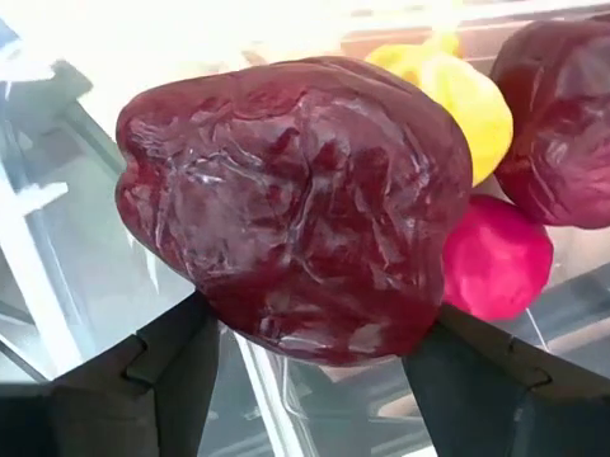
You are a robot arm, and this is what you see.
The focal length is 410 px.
Work out how far the dark red pepper @ (x=295, y=202) is from the camera's viewpoint.

8.0cm.

Is pixel (x=187, y=316) further away from the camera than pixel (x=517, y=291)? (Y/N)

N.

So how far is pixel (x=503, y=293) from the dark red pepper @ (x=295, y=202)?

15.7cm.

Let me know the depth of pixel (x=505, y=265).

19.7cm.

From the camera, how far is pixel (x=436, y=433)?

8.5cm.

Estimate the distance from the camera to pixel (x=503, y=293).

20.0cm.

